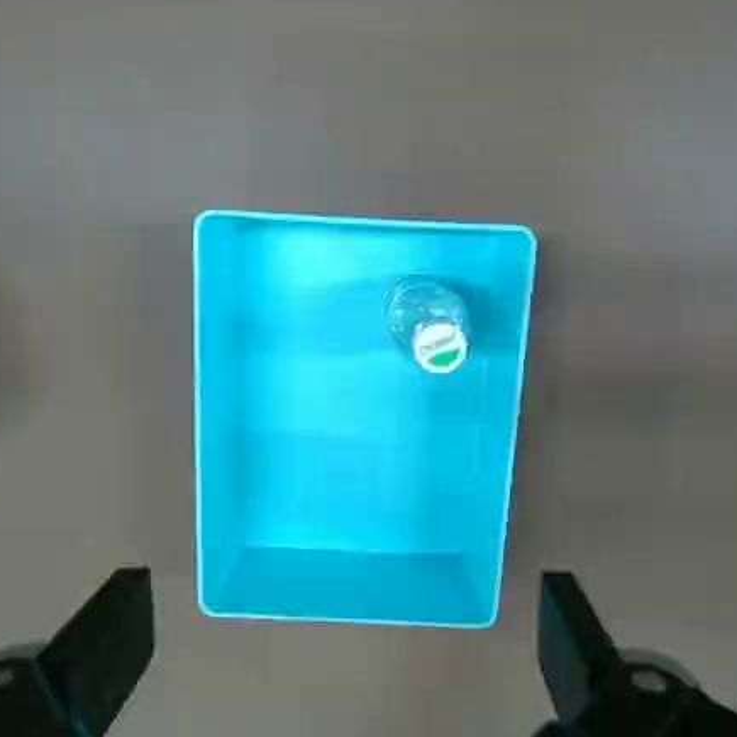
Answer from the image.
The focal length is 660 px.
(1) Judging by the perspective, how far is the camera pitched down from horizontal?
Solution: 77 deg.
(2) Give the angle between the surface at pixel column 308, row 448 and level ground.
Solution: 1 deg.
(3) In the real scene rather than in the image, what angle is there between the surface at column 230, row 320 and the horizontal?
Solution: 83 deg.
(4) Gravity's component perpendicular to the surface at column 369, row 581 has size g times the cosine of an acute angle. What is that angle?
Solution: 85 deg.
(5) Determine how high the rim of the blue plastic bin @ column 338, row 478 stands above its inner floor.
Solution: 9.9 centimetres.
